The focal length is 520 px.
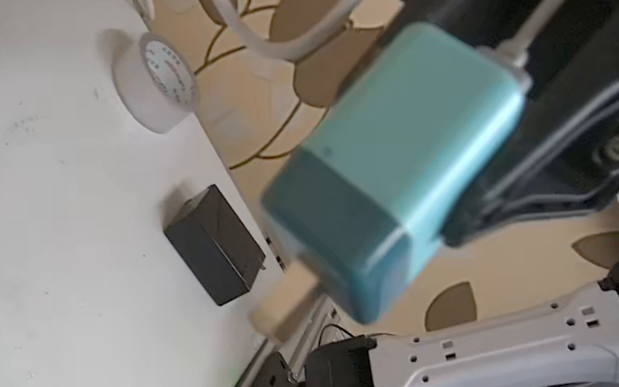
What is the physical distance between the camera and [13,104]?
0.425 metres

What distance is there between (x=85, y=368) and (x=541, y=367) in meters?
0.351

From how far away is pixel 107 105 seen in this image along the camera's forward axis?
0.533m

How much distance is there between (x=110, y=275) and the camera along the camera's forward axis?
0.433 metres

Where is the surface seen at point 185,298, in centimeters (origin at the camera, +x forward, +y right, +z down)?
(50.7, -12.7, 10.0)

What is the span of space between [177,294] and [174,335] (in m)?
0.045

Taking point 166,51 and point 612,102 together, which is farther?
point 166,51

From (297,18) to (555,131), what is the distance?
0.640 metres

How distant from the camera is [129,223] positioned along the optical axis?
48.5 centimetres

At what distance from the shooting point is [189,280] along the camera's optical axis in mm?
526

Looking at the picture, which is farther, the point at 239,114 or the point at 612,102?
the point at 239,114

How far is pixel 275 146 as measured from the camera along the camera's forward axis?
76.4 cm

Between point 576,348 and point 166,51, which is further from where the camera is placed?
point 166,51

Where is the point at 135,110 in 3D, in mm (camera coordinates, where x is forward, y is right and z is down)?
(561, -191, -82)

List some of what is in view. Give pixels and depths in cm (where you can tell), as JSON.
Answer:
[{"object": "white round dial", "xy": [159, 81], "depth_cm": 56.1}, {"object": "teal charger block", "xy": [393, 169]}, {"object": "black box", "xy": [216, 243], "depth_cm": 51.9}]

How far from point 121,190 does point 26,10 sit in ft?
0.597

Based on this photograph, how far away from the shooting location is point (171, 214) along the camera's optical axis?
548 mm

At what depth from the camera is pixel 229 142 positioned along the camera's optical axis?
77.7 centimetres
